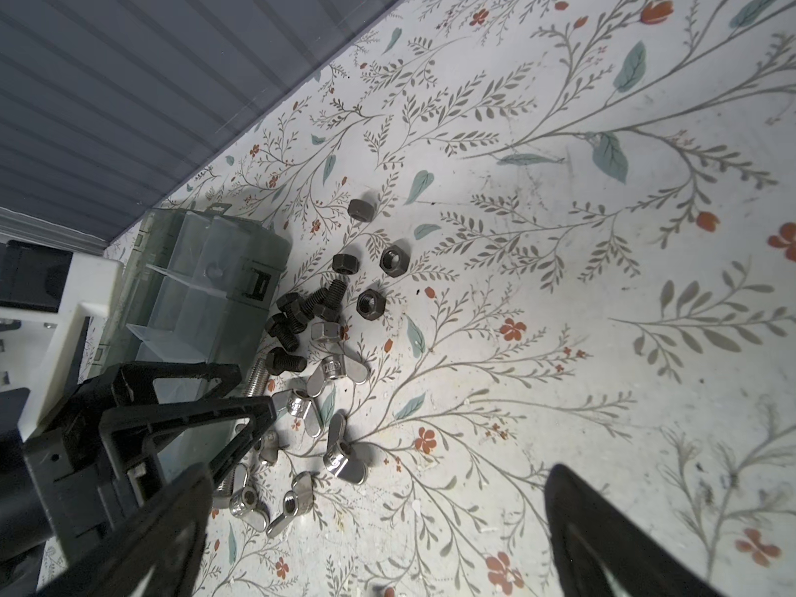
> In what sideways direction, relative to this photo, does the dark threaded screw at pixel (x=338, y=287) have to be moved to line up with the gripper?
right
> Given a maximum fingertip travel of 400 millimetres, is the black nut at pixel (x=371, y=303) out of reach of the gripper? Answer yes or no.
no
